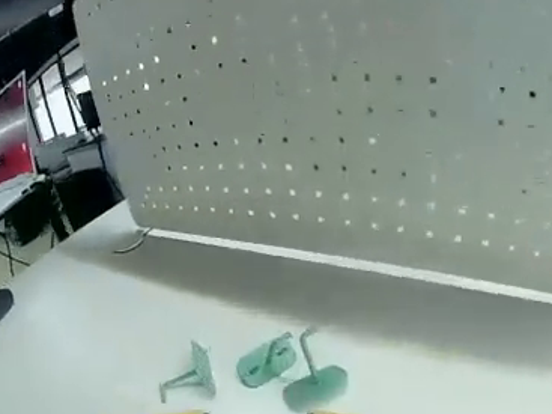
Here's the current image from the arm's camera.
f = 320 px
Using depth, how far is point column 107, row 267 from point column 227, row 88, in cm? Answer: A string stretched from point column 107, row 267 to point column 227, row 88 would measure 27.6 centimeters.
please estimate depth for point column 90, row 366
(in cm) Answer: The distance between the lens and point column 90, row 366 is 22.0 centimeters.
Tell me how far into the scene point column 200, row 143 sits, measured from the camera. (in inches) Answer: Point column 200, row 143 lies at roughly 12.7 inches from the camera.
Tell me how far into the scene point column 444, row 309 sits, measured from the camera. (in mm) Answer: Point column 444, row 309 is at a depth of 232 millimeters.
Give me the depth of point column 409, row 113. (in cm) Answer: From the lens, point column 409, row 113 is about 21.9 centimeters away.
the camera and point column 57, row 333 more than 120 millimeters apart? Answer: yes
